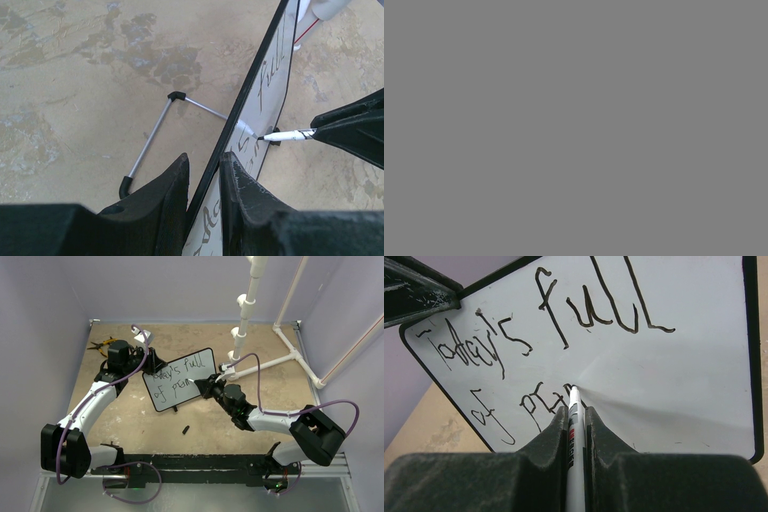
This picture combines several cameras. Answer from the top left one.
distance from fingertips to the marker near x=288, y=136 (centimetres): 13
